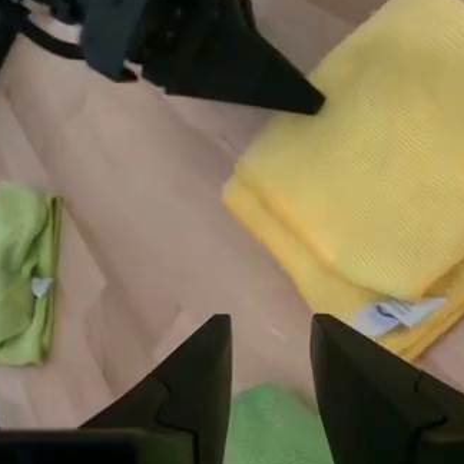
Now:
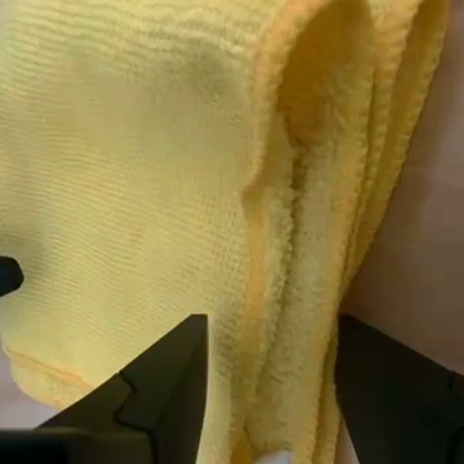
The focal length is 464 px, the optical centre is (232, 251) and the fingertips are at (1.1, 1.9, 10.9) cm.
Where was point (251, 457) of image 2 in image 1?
[422, 294]
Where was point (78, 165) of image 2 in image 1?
[401, 105]
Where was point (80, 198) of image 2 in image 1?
[386, 118]
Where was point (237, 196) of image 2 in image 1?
out of view
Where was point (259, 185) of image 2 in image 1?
out of view
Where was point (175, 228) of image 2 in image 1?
[447, 167]
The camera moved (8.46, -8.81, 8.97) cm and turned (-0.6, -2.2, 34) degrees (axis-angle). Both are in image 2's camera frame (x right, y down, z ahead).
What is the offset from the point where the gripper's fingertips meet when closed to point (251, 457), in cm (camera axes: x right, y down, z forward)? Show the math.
In image 1: (422, 294)
Lens distortion: small
Without the rotation = (422, 294) rotated by (0.6, 2.2, -34) degrees = (432, 169)
Disparity in y = 169 - 457 = -288 px
Pixels from centre = 169 - 251 = -82 px
Depth = (focal length · move down - pixels from centre · move ahead) / disparity = (464 · (-8.81) - (-82) · 8.97) / (-288) = (-4087.84 - (-735.54)) / (-288) = -3352.3 / (-288) = 11.6 cm
Right of the camera = (x - centre x) · depth / focal length = (251 - 232) · 11.6 / 464 = 0.5 cm
Down from the camera = (y - centre y) · depth / focal length = (457 - 251) · 11.6 / 464 = 5.1 cm
Offset = (right, down, depth) - fingertips = (0.5, 5.1, 11.6) - (1.1, 1.9, 10.9) = (-0.6, 3.2, 0.7) cm
Would closing now pinch that exact spot? no
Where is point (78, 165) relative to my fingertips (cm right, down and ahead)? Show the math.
In image 1: (401, 105)
Lens distortion: small
Without the rotation = (401, 105) rotated by (0.6, 2.2, -34) degrees = (307, 22)
Disparity in x = 307 - 78 = 229 px
Pixels from centre = 307 - 232 = 75 px
Depth = (focal length · move right - pixels from centre · move ahead) / disparity = (464 · 8.46 - 75 · 8.97) / 229 = (3925.44 - 672.75) / 229 = 3252.69 / 229 = 14.2 cm
Right of the camera = (x - centre x) · depth / focal length = (78 - 232) · 14.2 / 464 = -4.7 cm
Down from the camera = (y - centre y) · depth / focal length = (165 - 251) · 14.2 / 464 = -2.6 cm
Offset = (right, down, depth) - fingertips = (-4.7, -2.6, 14.2) - (1.1, 1.9, 10.9) = (-5.8, -4.5, 3.3) cm
Would closing now pinch that exact spot? no
